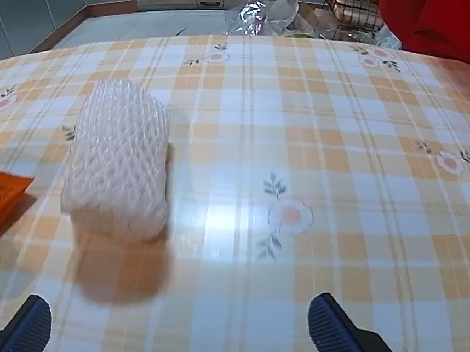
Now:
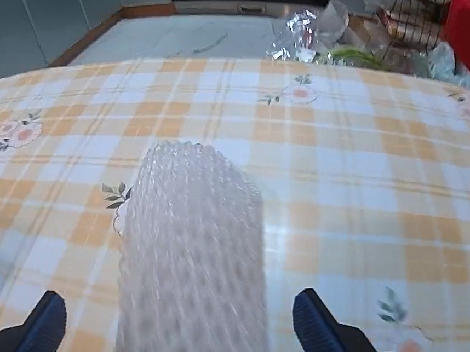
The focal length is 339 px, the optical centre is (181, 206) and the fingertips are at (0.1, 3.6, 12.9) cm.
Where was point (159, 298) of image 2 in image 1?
[88, 157]
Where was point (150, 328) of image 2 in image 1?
[82, 172]
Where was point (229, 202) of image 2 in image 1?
[141, 111]
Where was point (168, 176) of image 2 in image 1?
[101, 96]
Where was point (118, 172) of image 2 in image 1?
[74, 118]
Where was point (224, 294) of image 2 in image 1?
[132, 156]
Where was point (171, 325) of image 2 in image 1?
[95, 168]
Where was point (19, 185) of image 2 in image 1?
[0, 136]
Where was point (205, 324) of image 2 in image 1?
[115, 165]
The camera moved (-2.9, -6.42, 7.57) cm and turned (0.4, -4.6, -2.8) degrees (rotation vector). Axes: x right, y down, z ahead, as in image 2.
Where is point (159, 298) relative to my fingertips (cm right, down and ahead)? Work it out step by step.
Same point in image 1: (88, 157)
Lens distortion: small
Corrected for the turn = (88, 157) rotated by (-0.4, 4.6, 2.8) degrees = (119, 157)
Disparity in y = 157 − 298 = -141 px
Pixels from centre = 157 − 206 = -49 px
Depth = (focal length × move down − pixels from centre × move ahead) ÷ disparity = (339 × (-6.42) − (-49) × 7.57) ÷ (-141) = (-2176.38 − (-370.93)) ÷ (-141) = -1805.45 ÷ (-141) = 12.8 cm
Right of the camera = (x − centre x) × depth ÷ focal length = (159 − 181) × 12.8 ÷ 339 = -0.8 cm
Down from the camera = (y − centre y) × depth ÷ focal length = (298 − 206) × 12.8 ÷ 339 = 3.5 cm
Offset = (right, down, depth) − fingertips = (-0.8, 3.5, 12.8) − (0.1, 3.6, 12.9) = (-0.9, -0.1, -0.1) cm
Between the fingers? yes
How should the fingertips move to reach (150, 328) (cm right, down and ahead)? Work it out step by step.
Same point in image 1: (82, 172)
Lens distortion: small
Corrected for the turn = (82, 172) rotated by (-0.4, 4.6, 2.8) degrees = (113, 171)
Disparity in y = 171 − 328 = -157 px
Pixels from centre = 171 − 206 = -35 px
Depth = (focal length × move down − pixels from centre × move ahead) ÷ disparity = (339 × (-6.42) − (-35) × 7.57) ÷ (-157) = (-2176.38 − (-264.95)) ÷ (-157) = -1911.43 ÷ (-157) = 12.2 cm
Right of the camera ≈ -1.2 cm
Down from the camera ≈ 4.6 cm
Offset = (right, down, depth) − fingertips = (-1.2, 4.6, 12.2) − (0.1, 3.6, 12.9) = (-1.3, 1.0, -0.7) cm
Between the fingers? yes
